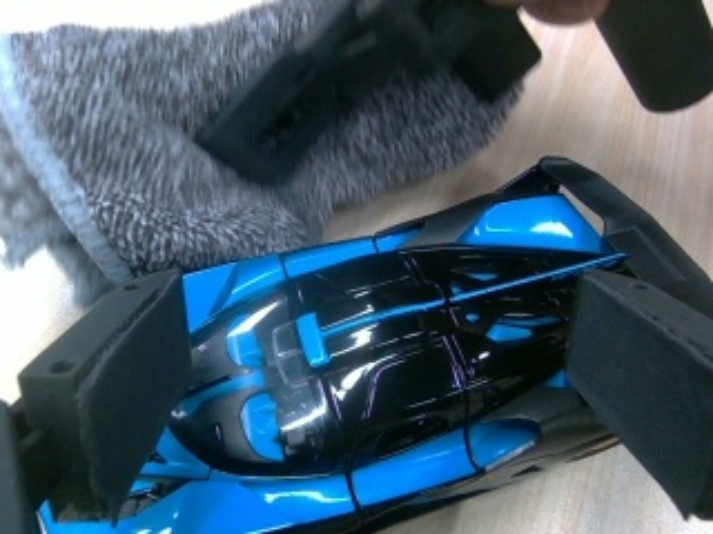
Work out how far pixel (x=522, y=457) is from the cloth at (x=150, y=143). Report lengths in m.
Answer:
0.113 m
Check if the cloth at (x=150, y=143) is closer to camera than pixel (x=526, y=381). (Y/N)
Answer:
N
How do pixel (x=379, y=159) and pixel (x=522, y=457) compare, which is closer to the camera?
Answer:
Pixel (x=522, y=457)
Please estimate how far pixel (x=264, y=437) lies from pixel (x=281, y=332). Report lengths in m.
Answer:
0.021 m
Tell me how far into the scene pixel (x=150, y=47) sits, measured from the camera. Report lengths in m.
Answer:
0.120 m
